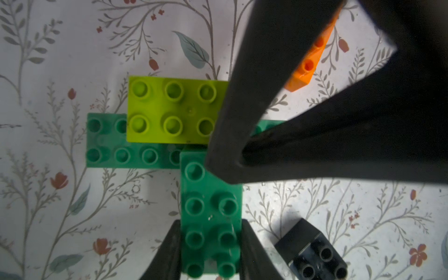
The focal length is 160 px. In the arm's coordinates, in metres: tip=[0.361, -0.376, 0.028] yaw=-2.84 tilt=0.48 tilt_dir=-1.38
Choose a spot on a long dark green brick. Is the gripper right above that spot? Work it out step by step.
Long dark green brick: pixel (109, 145)
Where the gripper would land: (213, 226)
Offset right in the image ≈ -0.062 m
Offset up in the image ≈ 0.047 m
Image right, in the arm's axes = (cos(yaw), sin(yaw)) = (cos(-2.84), sin(-2.84)) = (-0.955, -0.297)
Image up, in the arm's axes = (-sin(yaw), cos(yaw)) = (0.297, -0.955)
Move = offset right × image right + offset up × image up = -0.062 × (-0.955, -0.297) + 0.047 × (0.297, -0.955) = (0.073, -0.026) m
Target = tip + move = (0.361, -0.376) + (0.073, -0.026) = (0.434, -0.402) m
Distance to move = √(0.073² + (-0.026)²) = 0.077 m
Lined up (within 0.02 m)? 0.077 ≥ 0.02, so no
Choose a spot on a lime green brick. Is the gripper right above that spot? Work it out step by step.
Lime green brick: pixel (174, 109)
Where the gripper would land: (213, 226)
Offset right in the image ≈ -0.020 m
Offset up in the image ≈ 0.064 m
Image right, in the arm's axes = (cos(yaw), sin(yaw)) = (cos(-2.84), sin(-2.84)) = (-0.955, -0.297)
Image up, in the arm's axes = (-sin(yaw), cos(yaw)) = (0.297, -0.955)
Move = offset right × image right + offset up × image up = -0.020 × (-0.955, -0.297) + 0.064 × (0.297, -0.955) = (0.038, -0.055) m
Target = tip + move = (0.361, -0.376) + (0.038, -0.055) = (0.399, -0.431) m
Distance to move = √(0.038² + (-0.055)²) = 0.067 m
Lined up (within 0.02 m)? 0.067 ≥ 0.02, so no
